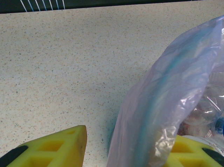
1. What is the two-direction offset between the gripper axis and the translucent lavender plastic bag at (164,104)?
About 2 cm to the right and 4 cm up.
